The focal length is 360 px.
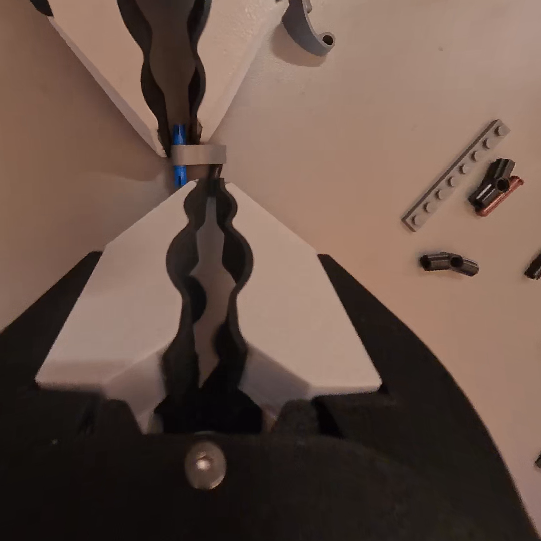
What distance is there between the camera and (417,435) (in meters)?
0.066

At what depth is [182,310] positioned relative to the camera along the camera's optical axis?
77mm

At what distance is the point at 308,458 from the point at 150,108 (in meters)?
0.106

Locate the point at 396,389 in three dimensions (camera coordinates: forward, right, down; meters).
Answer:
(0.072, 0.021, 0.020)

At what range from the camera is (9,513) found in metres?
0.044

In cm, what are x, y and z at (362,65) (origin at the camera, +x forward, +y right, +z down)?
(15.8, 4.0, -9.3)

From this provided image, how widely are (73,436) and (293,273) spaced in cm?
5.7

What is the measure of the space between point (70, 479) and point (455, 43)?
0.688 ft

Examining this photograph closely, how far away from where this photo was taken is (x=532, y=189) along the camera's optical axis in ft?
0.632

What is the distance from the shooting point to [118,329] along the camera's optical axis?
0.071 metres

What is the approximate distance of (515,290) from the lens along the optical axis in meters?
0.201

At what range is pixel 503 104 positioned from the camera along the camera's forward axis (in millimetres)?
180

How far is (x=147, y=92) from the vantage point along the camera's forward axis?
107 millimetres

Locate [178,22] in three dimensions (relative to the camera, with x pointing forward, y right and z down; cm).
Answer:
(13.2, -3.9, -10.4)

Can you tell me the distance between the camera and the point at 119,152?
0.449 ft
